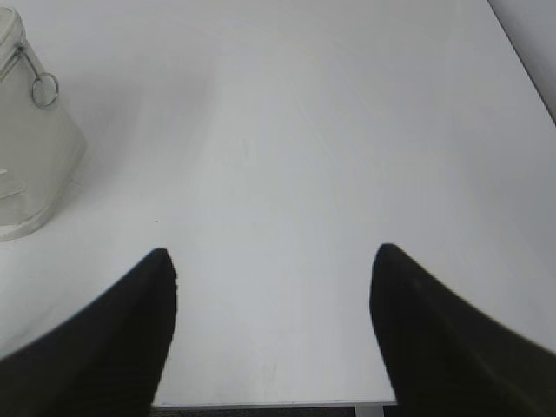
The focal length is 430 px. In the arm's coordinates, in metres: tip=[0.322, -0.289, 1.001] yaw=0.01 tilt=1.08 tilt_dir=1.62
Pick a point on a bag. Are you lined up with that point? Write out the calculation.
Bag: at (30, 166)
Where the gripper would land if lowered straight down: below the picture
Offset right in the picture ≈ -0.205 m
Offset up in the picture ≈ 0.182 m
Picture right, in the arm's axes = (cos(yaw), sin(yaw)) = (cos(0.01), sin(0.01)) = (1.000, 0.010)
Picture up, in the arm's axes = (-sin(yaw), cos(yaw)) = (-0.010, 1.000)
Move = offset right × picture right + offset up × picture up = -0.205 × (1.000, 0.010) + 0.182 × (-0.010, 1.000) = (-0.207, 0.180) m
Goal = tip + move = (0.322, -0.289) + (-0.207, 0.180) = (0.115, -0.109) m
Length of the move = √((-0.207)² + 0.180²) = 0.274 m
Lined up (within 0.02 m)? 0.274 ≥ 0.02, so no
